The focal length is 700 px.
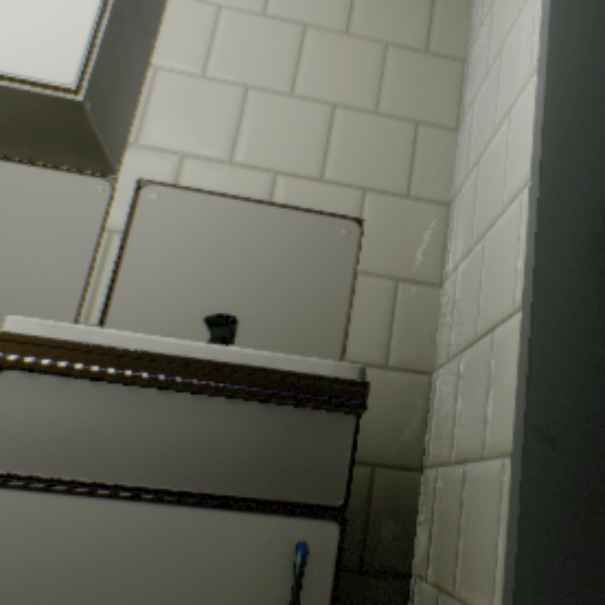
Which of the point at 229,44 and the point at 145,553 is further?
the point at 229,44

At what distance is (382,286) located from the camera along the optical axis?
6.33ft

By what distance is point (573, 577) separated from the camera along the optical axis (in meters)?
1.00

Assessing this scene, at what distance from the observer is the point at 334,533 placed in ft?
4.03

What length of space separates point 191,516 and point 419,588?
69cm

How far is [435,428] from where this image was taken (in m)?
1.75

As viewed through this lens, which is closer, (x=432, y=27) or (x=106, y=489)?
(x=106, y=489)

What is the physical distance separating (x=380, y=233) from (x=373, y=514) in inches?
29.4

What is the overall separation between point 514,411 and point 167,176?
1215mm

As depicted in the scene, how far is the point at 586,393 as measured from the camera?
1063mm

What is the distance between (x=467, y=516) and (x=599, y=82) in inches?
33.9

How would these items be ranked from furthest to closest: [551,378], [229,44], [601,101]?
[229,44] → [601,101] → [551,378]

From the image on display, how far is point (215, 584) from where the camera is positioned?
121 cm

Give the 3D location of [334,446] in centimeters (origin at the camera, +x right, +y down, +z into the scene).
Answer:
(7, 25, 125)

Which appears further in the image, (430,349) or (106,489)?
(430,349)

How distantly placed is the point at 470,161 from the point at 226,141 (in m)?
0.68

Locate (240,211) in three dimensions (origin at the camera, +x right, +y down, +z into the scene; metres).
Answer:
(-0.15, -0.25, 1.96)

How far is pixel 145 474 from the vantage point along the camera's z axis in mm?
1236

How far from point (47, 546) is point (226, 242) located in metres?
0.92

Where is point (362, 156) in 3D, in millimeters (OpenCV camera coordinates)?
(185, -426, 2024)

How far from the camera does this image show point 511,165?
1395 millimetres

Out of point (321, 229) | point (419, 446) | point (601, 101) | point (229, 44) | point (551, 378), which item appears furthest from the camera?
point (229, 44)

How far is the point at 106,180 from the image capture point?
198 cm
